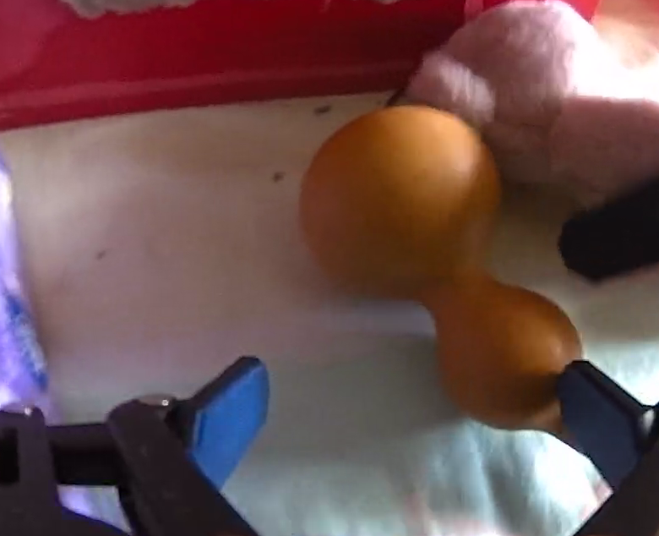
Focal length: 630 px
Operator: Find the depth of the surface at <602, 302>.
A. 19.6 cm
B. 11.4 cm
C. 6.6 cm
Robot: A
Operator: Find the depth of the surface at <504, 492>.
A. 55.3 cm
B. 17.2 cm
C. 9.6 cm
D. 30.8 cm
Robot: B
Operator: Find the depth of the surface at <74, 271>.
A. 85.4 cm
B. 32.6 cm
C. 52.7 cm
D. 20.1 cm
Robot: D
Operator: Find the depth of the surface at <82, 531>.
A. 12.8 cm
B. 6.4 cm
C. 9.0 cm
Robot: B
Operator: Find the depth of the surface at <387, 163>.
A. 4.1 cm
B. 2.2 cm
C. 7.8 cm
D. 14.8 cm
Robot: D
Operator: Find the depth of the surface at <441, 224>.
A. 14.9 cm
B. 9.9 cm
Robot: A
